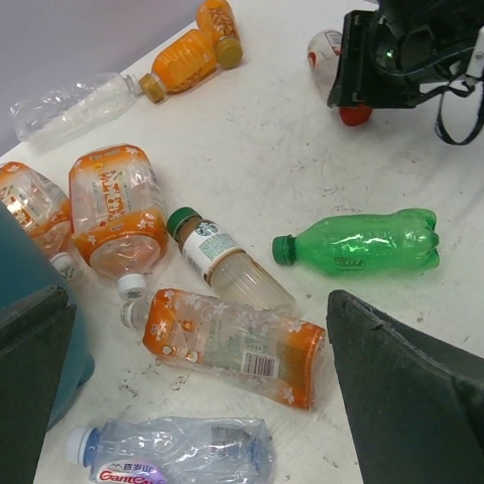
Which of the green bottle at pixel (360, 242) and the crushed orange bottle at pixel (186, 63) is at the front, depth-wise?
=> the green bottle
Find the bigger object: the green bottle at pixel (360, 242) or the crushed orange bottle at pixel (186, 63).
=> the green bottle
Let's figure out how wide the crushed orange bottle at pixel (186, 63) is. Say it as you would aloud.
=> six centimetres
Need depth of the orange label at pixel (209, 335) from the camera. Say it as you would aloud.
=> forty-one centimetres
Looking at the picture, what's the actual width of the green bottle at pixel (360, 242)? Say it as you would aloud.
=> six centimetres
